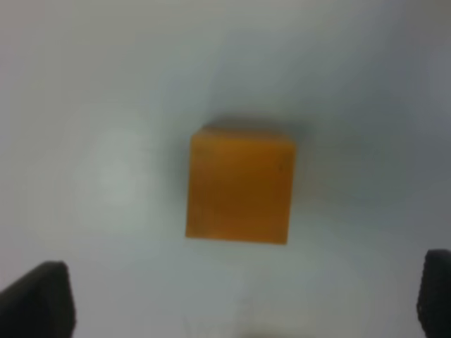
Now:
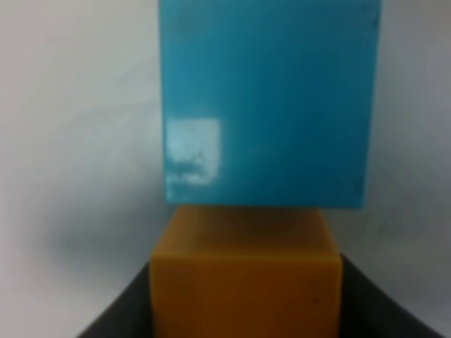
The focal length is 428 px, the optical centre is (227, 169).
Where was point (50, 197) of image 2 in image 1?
out of view
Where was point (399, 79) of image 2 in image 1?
out of view
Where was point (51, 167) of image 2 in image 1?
out of view
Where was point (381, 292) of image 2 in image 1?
on the gripper
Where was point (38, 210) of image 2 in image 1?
out of view
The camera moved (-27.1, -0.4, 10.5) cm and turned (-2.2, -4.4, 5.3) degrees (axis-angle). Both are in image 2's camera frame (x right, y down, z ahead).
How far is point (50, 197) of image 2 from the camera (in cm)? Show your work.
Same point in image 1: out of view, so can't triangulate
Estimated depth ≈ 14.7 cm
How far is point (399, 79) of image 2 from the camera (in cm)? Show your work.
Same point in image 1: out of view, so can't triangulate
Estimated depth ≈ 13.1 cm
